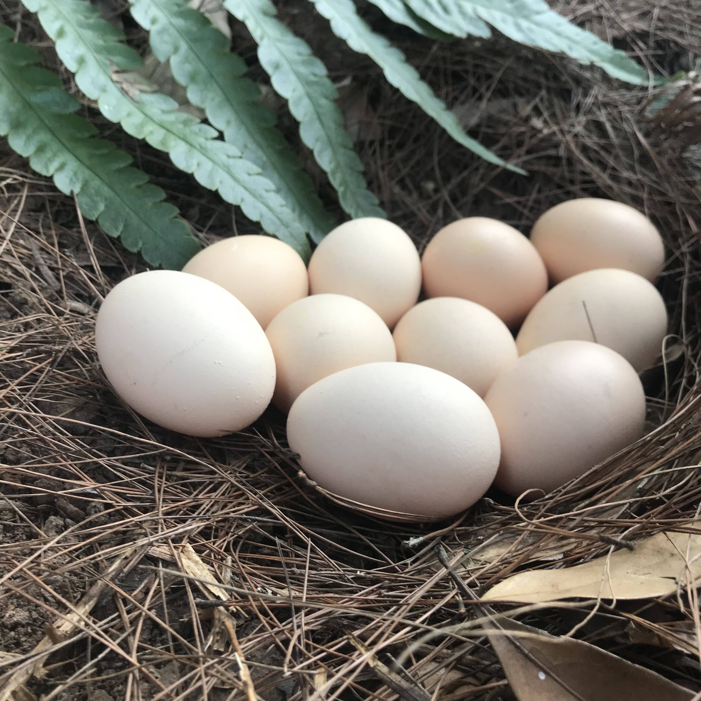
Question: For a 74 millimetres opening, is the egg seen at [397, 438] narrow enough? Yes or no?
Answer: yes

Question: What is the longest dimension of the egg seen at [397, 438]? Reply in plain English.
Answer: Tip to tip, the egg seen at [397, 438] measures about 56 millimetres.

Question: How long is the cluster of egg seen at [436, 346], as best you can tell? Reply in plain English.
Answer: A ruler laid along the cluster of egg seen at [436, 346] would read about 161 millimetres.

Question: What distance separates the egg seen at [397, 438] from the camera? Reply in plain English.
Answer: The camera sees the egg seen at [397, 438] at a depth of 206 millimetres.

